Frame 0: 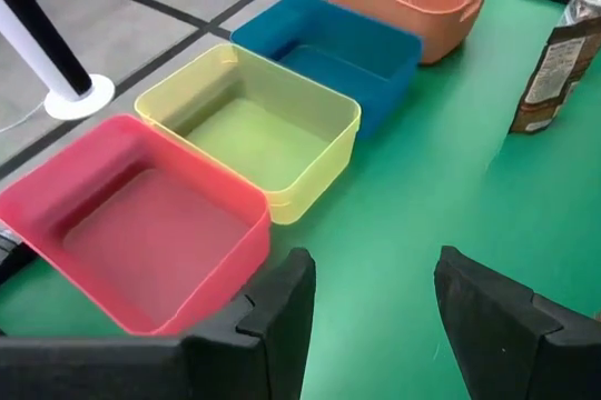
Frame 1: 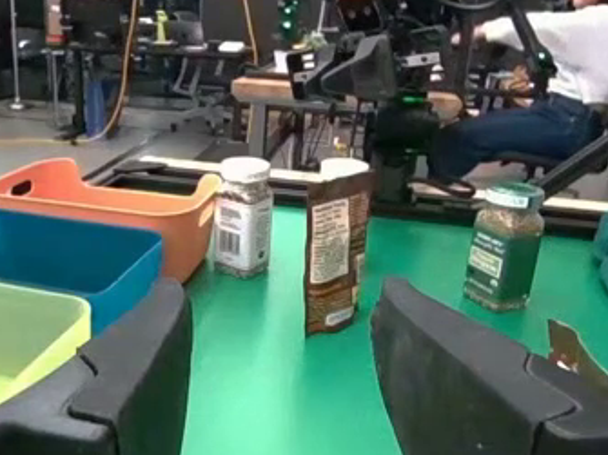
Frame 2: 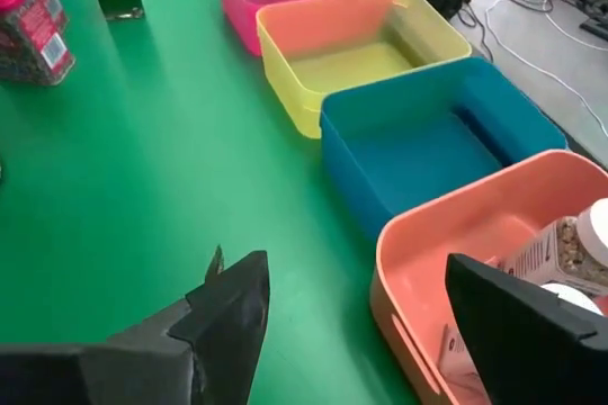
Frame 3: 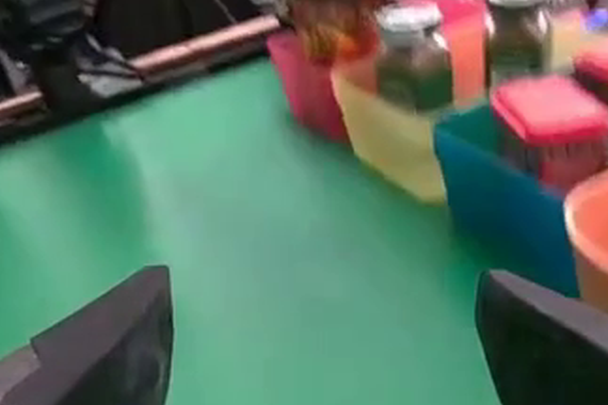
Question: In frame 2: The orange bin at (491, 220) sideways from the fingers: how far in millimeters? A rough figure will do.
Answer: Best guess: 135 mm right.

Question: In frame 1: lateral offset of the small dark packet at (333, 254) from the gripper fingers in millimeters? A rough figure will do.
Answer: 71 mm right.

